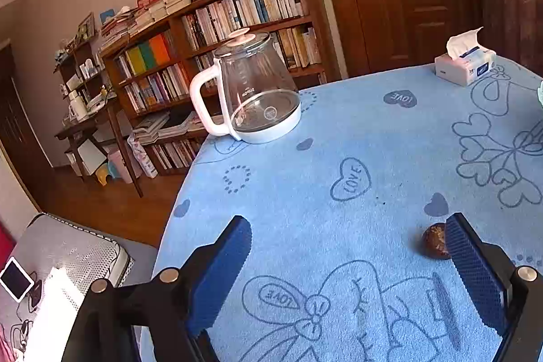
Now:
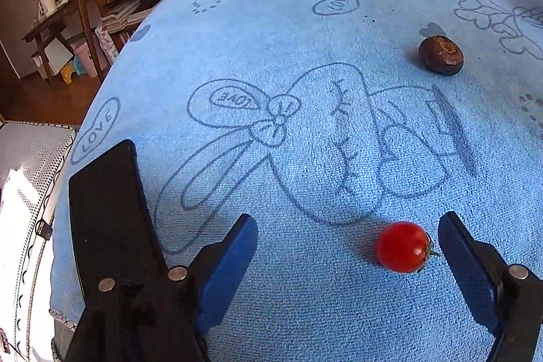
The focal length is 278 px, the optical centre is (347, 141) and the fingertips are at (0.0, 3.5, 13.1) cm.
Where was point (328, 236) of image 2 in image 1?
out of view
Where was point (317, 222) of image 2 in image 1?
out of view
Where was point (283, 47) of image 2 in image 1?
[310, 243]
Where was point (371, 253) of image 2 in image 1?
out of view
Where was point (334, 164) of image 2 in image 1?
[357, 353]
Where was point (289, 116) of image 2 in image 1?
[323, 315]
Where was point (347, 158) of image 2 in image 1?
[366, 348]
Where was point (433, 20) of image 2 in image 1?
[437, 189]
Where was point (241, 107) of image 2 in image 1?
[285, 306]
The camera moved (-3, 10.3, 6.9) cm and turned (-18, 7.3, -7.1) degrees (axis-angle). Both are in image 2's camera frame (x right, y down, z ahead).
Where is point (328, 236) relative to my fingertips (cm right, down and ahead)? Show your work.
Match in image 1: out of view, so can't triangulate
Estimated depth: about 14.3 cm
Right of the camera: about -1.1 cm
Down from the camera: about 5.1 cm
Offset = (right, down, depth) - fingertips = (-1.1, 5.1, 14.3) - (0.0, 3.5, 13.1) = (-1.1, 1.6, 1.2) cm
Between the fingers? no
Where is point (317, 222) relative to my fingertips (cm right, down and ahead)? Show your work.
Match in image 1: out of view, so can't triangulate
Estimated depth: about 14.8 cm
Right of the camera = (x - centre x) * depth / focal length = (317 - 347) * 14.8 / 278 = -1.6 cm
Down from the camera = (y - centre y) * depth / focal length = (222 - 141) * 14.8 / 278 = 4.3 cm
Offset = (right, down, depth) - fingertips = (-1.6, 4.3, 14.8) - (0.0, 3.5, 13.1) = (-1.6, 0.8, 1.7) cm
Between the fingers? maybe
